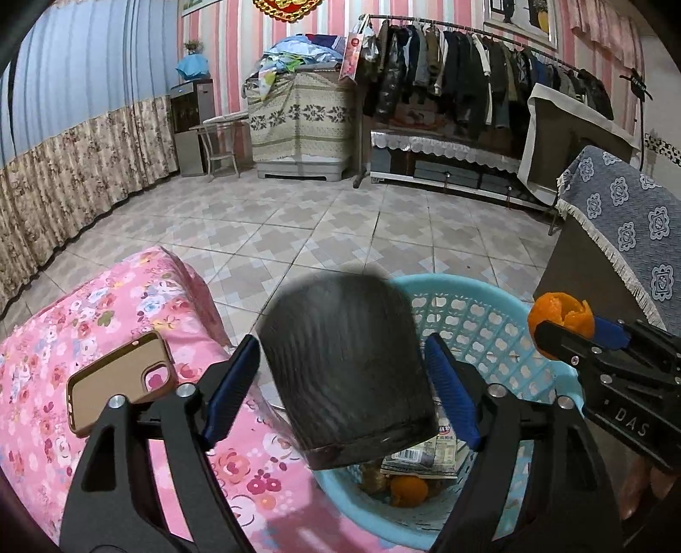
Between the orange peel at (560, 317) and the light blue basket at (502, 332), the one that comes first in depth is the orange peel.
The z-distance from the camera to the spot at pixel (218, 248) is 119 cm.
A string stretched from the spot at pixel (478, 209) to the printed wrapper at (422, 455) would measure 172 cm.
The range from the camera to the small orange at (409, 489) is 21 cm.
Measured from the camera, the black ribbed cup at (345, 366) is 8 cm away.
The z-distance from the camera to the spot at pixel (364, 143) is 189 cm.
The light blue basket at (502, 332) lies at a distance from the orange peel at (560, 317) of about 14 cm.
